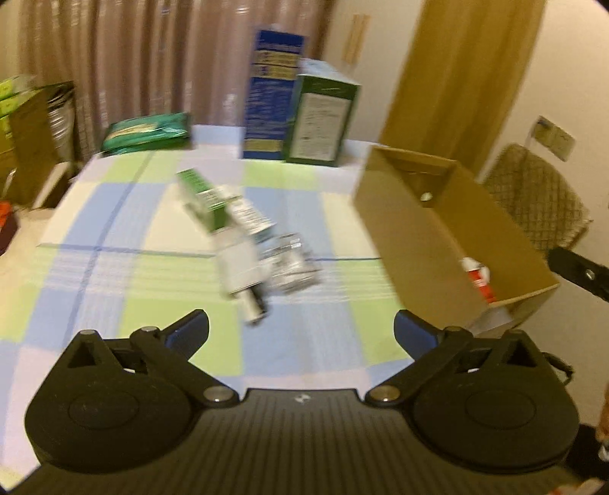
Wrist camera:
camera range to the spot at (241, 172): 21.6 inches
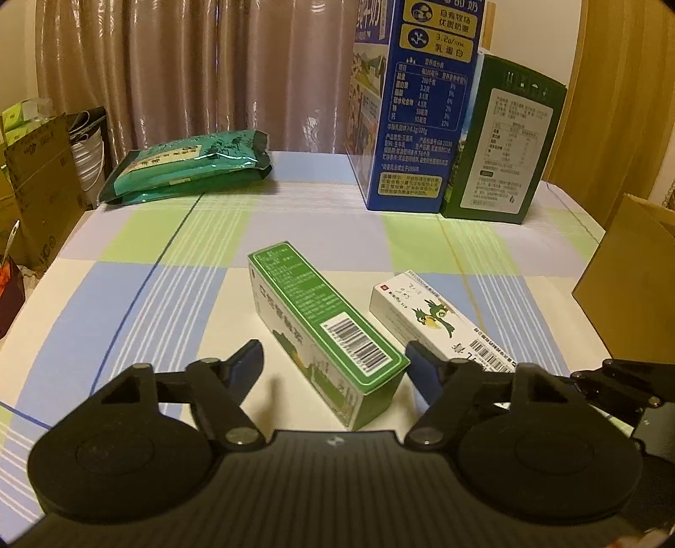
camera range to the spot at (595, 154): 18.9 inches
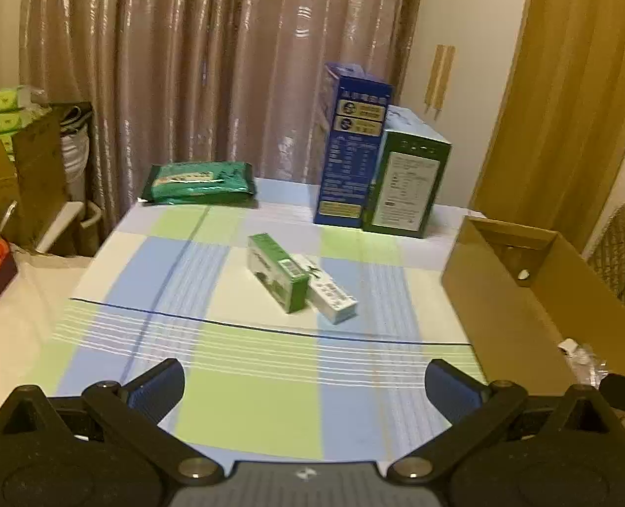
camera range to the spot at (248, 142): 61.3 inches
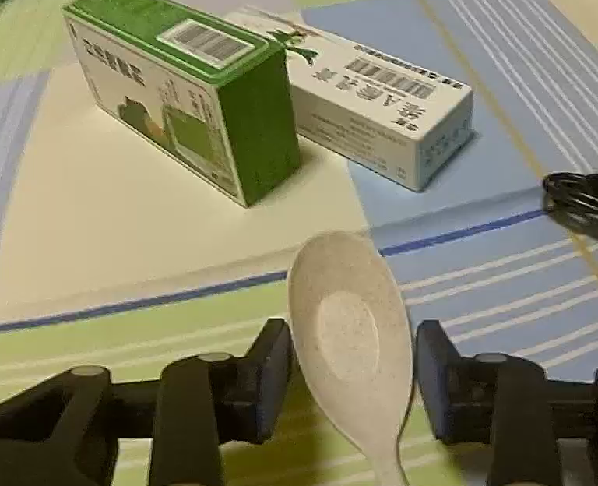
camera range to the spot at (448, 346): 4.9 inches
